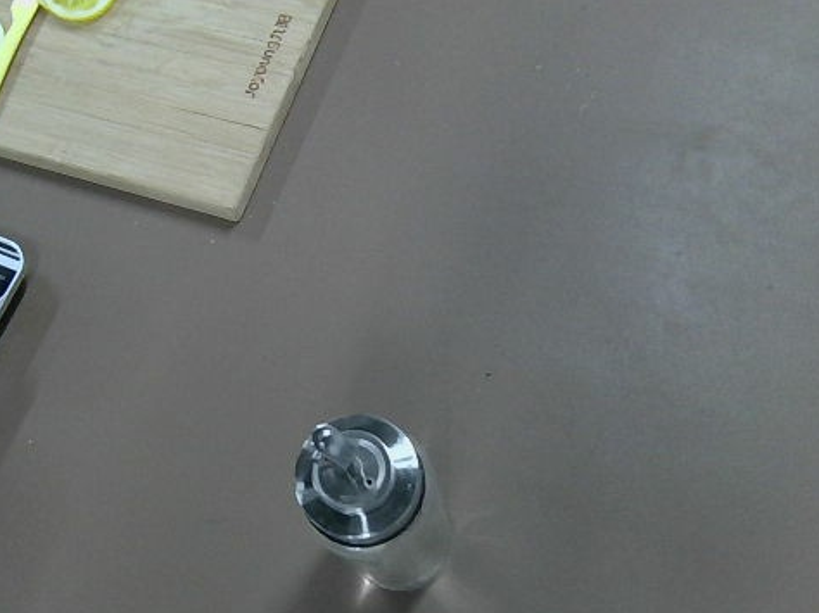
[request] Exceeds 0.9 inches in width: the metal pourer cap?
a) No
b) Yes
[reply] b
